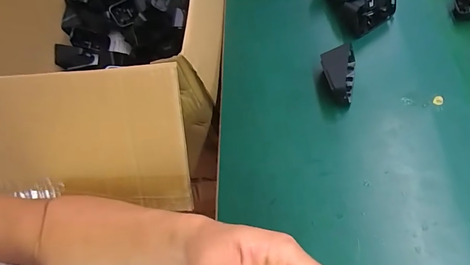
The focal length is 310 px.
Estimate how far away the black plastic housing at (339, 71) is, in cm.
37.2
